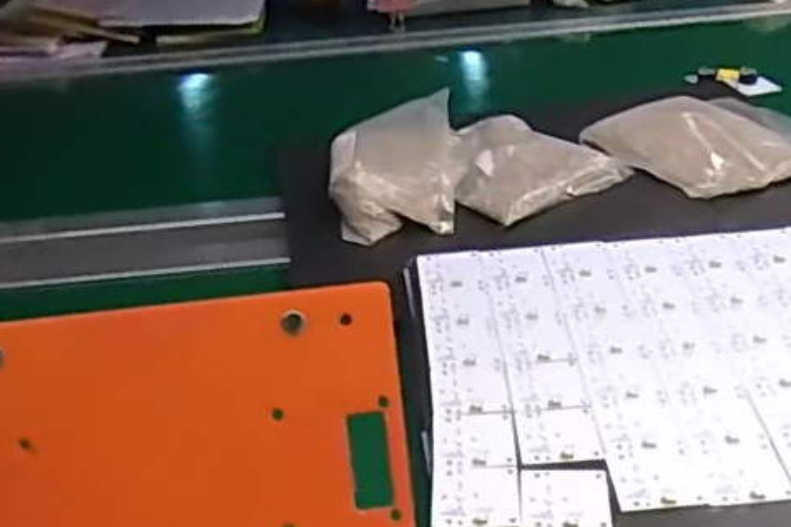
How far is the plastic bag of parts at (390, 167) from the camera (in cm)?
85.5
